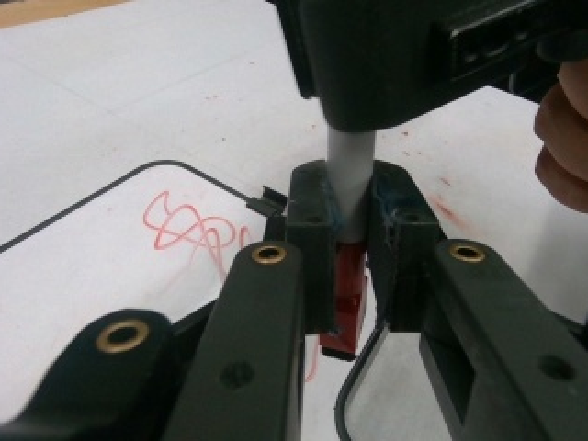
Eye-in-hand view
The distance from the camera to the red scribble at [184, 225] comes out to 21 cm.
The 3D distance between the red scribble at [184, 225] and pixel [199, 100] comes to 13 cm.
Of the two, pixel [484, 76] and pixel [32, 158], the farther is pixel [32, 158].
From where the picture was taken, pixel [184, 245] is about 20 cm away.
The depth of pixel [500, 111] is 36 cm.
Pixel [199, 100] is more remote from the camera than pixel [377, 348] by 13 cm.
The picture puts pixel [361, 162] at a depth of 9 cm.
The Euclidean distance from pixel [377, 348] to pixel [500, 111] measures 29 cm.
